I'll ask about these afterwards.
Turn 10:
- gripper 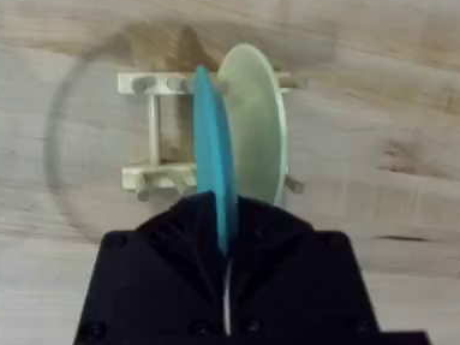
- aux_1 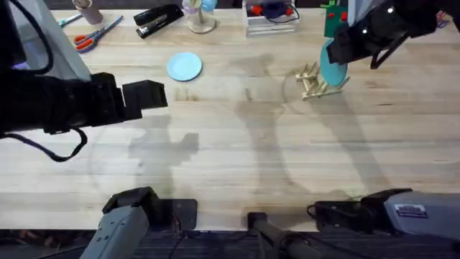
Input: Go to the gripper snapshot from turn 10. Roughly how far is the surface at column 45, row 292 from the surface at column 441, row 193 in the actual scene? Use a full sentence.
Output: The Euclidean distance from the surface at column 45, row 292 to the surface at column 441, row 193 measures 34 cm.
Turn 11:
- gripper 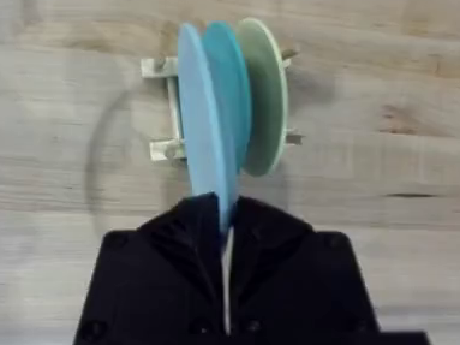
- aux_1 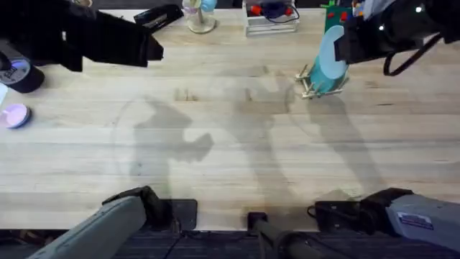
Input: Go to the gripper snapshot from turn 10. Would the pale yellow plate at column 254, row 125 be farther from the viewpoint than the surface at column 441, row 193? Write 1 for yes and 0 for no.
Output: 0
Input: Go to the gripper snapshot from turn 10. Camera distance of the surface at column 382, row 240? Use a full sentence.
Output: The range from the camera to the surface at column 382, row 240 is 39 cm.
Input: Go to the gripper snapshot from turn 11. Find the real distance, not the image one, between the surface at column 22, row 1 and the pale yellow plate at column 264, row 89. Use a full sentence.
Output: The 3D distance between the surface at column 22, row 1 and the pale yellow plate at column 264, row 89 comes to 21 cm.
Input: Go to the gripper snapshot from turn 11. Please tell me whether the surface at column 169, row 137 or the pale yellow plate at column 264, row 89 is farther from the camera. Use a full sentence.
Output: Comparing how far the surface at column 169, row 137 and the pale yellow plate at column 264, row 89 are from the camera, the farther is the surface at column 169, row 137.
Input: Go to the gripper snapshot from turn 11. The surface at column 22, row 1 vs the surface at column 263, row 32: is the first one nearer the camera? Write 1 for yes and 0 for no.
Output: 0
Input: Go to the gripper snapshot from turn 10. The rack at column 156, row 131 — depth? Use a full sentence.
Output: Relative to the camera, the rack at column 156, row 131 sits at a depth of 32 cm.
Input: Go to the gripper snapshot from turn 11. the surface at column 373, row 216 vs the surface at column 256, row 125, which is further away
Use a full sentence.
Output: As for the surface at column 373, row 216 and the surface at column 256, row 125, the farther away is the surface at column 373, row 216.
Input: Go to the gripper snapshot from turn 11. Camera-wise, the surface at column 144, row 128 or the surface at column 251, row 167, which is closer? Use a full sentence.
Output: Checking the surface at column 144, row 128 against the surface at column 251, row 167, the one with less depth is the surface at column 251, row 167.
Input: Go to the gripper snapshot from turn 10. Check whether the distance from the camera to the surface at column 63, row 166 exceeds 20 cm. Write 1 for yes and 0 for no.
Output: 1
